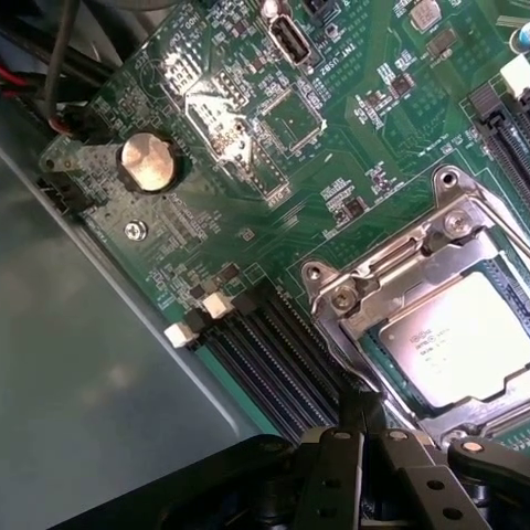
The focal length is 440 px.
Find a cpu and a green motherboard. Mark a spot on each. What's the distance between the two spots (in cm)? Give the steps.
Cpu: at (460, 335), depth ≈ 14.8 cm
Green motherboard: at (252, 123), depth ≈ 14.5 cm
Offset in the image plane ≈ 10.0 cm
Depth offset = 14.8 - 14.5 = 0.3 cm
Distance = √(offset in the image plane² + depth offset²) = √(10.0² + 0.3²) = 10.0 cm
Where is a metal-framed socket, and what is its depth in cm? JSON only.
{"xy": [356, 289], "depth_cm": 15.2}
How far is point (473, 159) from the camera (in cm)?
13.7
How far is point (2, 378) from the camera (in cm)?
16.1
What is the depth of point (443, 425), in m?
0.161
